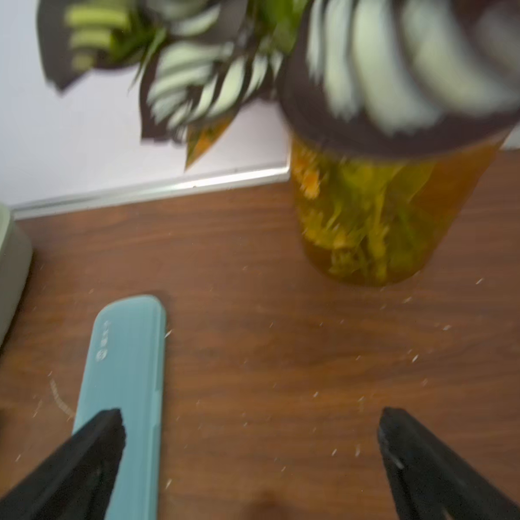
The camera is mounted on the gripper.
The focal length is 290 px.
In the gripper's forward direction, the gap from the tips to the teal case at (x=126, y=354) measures 0.148 m.
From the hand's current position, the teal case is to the left.
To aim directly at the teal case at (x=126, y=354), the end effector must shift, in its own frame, down.
